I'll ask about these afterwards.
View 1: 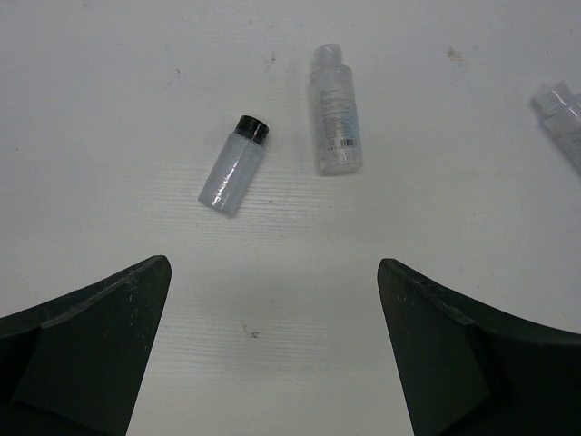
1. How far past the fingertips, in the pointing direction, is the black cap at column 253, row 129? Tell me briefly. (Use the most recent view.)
0.188 metres.
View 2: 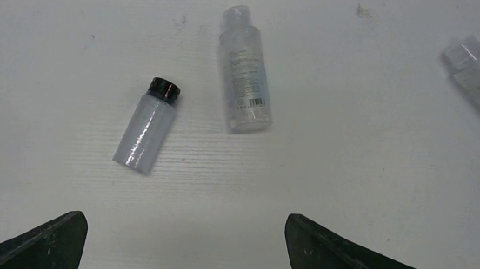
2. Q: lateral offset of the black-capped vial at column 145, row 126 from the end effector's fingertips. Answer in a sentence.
I'd say 0.044 metres left.
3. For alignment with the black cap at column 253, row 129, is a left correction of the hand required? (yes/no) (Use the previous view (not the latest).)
yes
